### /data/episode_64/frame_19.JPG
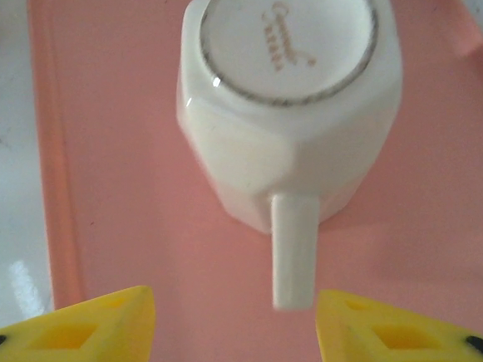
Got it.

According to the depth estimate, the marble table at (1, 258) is 19.5 cm from the camera.
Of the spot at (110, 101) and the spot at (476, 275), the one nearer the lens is the spot at (476, 275).
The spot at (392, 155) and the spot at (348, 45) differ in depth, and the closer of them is the spot at (348, 45).
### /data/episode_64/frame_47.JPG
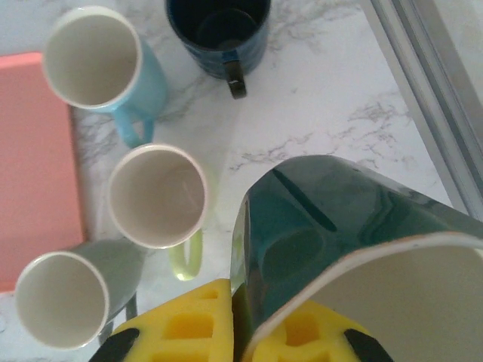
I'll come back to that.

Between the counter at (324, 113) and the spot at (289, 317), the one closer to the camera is the spot at (289, 317).
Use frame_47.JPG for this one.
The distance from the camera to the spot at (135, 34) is 23.2 cm.
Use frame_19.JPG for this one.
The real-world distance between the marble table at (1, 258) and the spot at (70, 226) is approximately 4.8 cm.
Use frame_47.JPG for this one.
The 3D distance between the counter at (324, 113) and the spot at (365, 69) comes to 6.4 cm.
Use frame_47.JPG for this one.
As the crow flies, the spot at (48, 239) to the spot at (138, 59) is 24.6 cm.
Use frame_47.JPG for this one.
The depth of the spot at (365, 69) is 32.0 cm.
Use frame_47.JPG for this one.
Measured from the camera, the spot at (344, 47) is 32.2 cm away.
